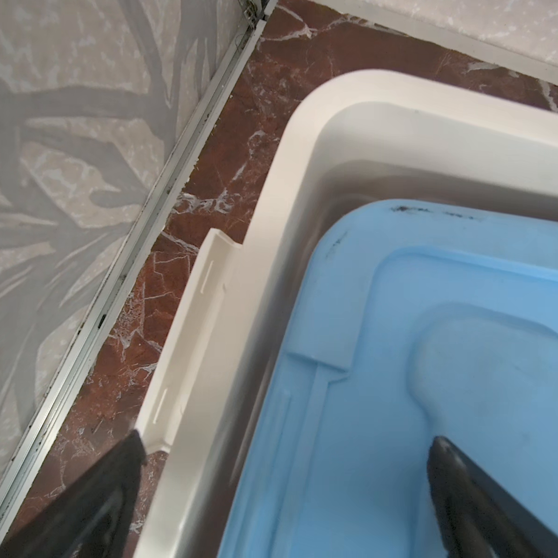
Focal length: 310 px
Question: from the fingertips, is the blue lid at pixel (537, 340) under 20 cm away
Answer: Yes

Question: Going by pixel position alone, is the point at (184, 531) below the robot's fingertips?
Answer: Yes

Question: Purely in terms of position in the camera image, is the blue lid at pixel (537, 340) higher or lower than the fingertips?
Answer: Higher

